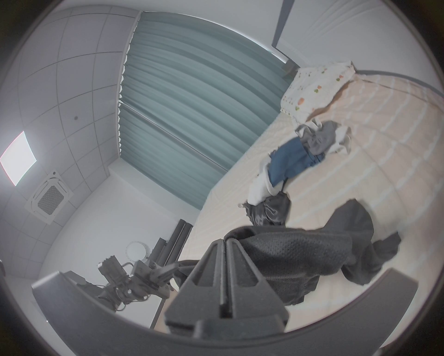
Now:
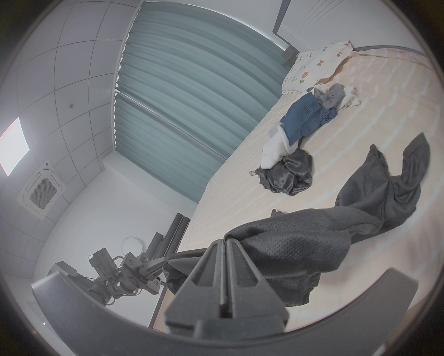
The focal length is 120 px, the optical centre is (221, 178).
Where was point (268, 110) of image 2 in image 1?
[267, 126]
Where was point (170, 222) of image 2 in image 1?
[173, 228]
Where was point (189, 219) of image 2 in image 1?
[191, 225]
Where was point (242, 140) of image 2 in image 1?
[241, 154]
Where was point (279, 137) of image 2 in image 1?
[262, 181]
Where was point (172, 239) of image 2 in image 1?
[175, 244]
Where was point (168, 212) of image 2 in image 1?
[171, 218]
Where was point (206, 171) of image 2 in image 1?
[208, 181]
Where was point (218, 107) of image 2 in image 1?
[219, 121]
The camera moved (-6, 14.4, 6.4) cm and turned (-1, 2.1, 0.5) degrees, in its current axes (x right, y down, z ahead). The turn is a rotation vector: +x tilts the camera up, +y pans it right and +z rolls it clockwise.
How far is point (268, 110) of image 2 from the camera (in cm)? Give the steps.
In image 1: (267, 126)
Lens distortion: too large to triangulate
Depth by eye ≈ 136.4 cm
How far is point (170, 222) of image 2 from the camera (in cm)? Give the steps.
In image 1: (173, 228)
Lens distortion: too large to triangulate
Depth by eye ≈ 266.5 cm
